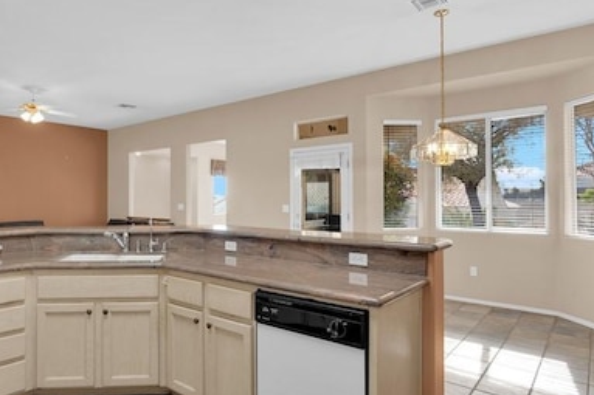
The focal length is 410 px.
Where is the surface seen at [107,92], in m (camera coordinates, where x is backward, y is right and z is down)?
(-5.82, -2.92, -1.62)

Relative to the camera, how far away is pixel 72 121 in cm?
790

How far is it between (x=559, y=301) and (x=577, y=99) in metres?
2.21

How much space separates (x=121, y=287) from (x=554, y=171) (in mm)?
4838

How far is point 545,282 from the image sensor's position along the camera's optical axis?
202 inches

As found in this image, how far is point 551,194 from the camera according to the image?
5106 mm

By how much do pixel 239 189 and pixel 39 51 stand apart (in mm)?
3467

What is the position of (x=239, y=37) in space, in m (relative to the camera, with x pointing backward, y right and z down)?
(-4.07, -0.61, -1.62)

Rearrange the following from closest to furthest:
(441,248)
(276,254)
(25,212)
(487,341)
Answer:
1. (441,248)
2. (276,254)
3. (487,341)
4. (25,212)

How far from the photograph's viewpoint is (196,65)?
191 inches

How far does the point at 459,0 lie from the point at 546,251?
3085 millimetres

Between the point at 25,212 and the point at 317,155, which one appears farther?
the point at 25,212

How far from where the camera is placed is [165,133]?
7.73m

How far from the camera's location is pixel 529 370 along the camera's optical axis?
135 inches

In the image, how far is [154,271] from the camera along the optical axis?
2507 mm

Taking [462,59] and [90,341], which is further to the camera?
[462,59]

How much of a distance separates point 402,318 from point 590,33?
383 centimetres

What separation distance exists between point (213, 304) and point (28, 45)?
3.62 meters

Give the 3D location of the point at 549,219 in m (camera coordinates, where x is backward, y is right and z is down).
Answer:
(-5.12, 2.80, 0.25)

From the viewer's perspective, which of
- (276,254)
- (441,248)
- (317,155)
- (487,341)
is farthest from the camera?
(317,155)

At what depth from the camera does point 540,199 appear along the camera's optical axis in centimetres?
519

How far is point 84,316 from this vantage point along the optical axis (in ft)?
7.89
